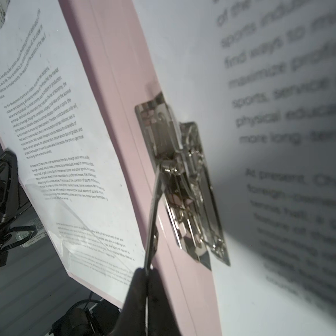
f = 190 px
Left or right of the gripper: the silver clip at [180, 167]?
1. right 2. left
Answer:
1
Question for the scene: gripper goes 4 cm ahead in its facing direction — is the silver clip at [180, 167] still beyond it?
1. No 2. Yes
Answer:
1
